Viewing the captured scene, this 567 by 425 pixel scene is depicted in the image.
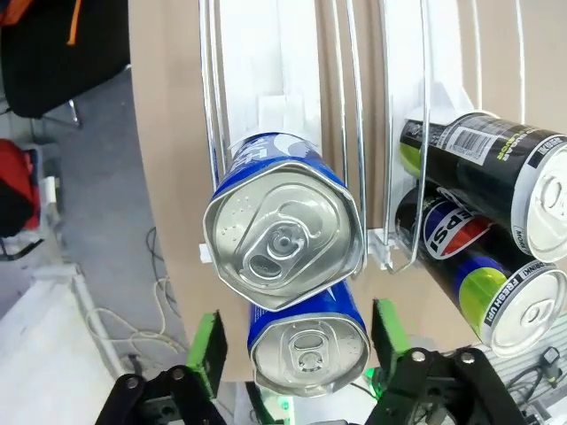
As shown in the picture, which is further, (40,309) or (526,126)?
(40,309)

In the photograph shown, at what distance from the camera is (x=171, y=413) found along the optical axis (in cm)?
8.9

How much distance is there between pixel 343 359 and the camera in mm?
125

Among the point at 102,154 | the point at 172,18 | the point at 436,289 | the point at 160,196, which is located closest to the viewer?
the point at 172,18

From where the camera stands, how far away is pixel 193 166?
0.755 feet

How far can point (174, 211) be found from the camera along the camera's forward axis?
243mm

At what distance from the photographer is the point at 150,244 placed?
123.7 centimetres

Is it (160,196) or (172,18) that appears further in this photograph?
(160,196)

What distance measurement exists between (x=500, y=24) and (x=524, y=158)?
0.651 feet

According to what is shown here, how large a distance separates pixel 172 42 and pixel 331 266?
196 mm

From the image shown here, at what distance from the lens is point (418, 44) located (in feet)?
0.658

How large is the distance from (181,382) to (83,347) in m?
1.636

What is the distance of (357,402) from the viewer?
0.461m

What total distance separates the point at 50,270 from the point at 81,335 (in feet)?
1.152

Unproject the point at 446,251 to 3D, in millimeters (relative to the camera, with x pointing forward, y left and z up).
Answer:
(170, -90, -13)

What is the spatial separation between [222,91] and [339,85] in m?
0.083

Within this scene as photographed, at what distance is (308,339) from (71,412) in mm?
1644

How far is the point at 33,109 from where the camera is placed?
62.8 cm

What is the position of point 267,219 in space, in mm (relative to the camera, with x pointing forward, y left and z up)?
(99, 7, 3)

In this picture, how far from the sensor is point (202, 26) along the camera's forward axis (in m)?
0.187

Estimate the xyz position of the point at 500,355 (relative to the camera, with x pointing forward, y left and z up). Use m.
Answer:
(0.132, -0.110, -0.066)

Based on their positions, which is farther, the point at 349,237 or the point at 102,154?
the point at 102,154

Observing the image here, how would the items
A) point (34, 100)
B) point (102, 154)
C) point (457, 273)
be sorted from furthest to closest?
point (102, 154) > point (34, 100) > point (457, 273)
